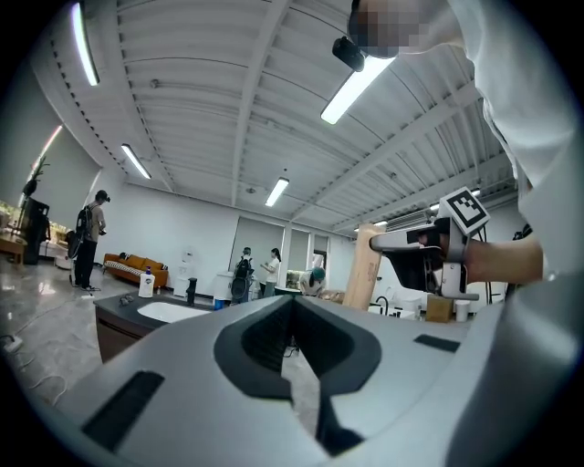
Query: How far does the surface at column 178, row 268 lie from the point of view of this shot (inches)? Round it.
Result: Approximately 110 inches.
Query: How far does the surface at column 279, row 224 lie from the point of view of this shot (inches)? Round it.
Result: Approximately 186 inches.
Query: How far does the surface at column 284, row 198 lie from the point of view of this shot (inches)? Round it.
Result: Approximately 142 inches.
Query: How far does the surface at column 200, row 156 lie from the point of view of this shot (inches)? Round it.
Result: Approximately 87 inches.
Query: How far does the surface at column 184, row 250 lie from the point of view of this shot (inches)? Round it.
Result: Approximately 119 inches.
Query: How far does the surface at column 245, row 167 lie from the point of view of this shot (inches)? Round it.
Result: Approximately 100 inches.
